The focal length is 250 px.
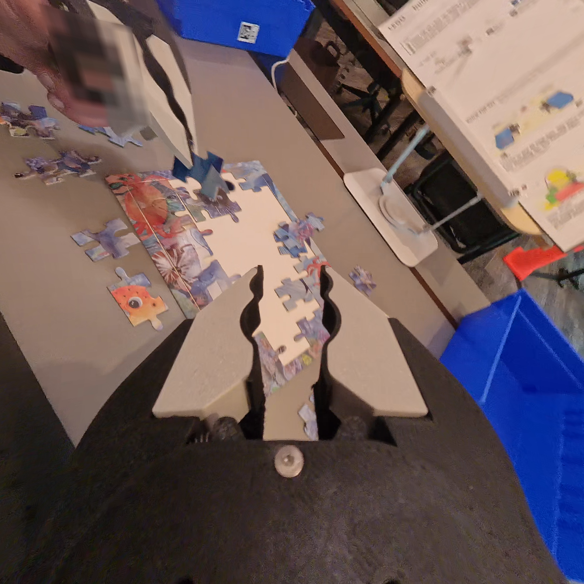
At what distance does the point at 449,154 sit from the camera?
1202mm

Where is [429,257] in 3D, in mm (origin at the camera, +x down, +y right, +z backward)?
(-73, 290, -515)

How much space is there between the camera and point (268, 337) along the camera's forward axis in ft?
0.93

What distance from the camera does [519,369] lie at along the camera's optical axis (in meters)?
0.46

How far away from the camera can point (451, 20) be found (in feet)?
1.20

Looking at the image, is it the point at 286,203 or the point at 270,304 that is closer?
the point at 270,304

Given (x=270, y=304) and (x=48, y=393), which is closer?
(x=48, y=393)

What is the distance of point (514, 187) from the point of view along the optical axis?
334 millimetres

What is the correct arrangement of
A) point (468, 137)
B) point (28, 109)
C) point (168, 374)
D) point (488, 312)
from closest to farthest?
1. point (168, 374)
2. point (28, 109)
3. point (468, 137)
4. point (488, 312)

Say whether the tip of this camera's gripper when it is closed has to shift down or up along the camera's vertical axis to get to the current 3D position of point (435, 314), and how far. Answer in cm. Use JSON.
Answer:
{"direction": "down", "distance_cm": 5.6}

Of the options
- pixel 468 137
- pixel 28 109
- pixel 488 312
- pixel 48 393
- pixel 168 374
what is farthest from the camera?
pixel 488 312

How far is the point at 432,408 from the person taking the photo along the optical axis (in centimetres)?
6.3

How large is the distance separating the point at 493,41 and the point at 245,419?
60.1 cm

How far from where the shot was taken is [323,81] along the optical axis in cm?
206.0

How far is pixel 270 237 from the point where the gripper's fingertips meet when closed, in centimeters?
20.8

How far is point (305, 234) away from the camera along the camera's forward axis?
0.38m

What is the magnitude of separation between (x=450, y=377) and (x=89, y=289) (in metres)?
0.28

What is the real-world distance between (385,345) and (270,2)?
2.227 ft

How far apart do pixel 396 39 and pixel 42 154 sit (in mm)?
507

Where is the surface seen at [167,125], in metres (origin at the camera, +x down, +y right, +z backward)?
(-0.125, -0.094, -0.184)

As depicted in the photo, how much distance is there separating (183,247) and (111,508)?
10.70 inches

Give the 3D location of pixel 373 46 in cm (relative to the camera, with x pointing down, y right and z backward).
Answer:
(-138.3, 45.9, -138.2)

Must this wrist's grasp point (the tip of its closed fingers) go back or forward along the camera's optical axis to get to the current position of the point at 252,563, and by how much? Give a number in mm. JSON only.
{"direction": "back", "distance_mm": 115}

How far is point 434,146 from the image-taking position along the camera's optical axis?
3.00m

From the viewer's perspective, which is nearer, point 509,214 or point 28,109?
point 28,109

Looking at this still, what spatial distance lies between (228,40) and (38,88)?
37.0 cm

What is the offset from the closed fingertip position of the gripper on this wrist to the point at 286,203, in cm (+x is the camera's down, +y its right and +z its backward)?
(-12.6, -0.9, -23.7)
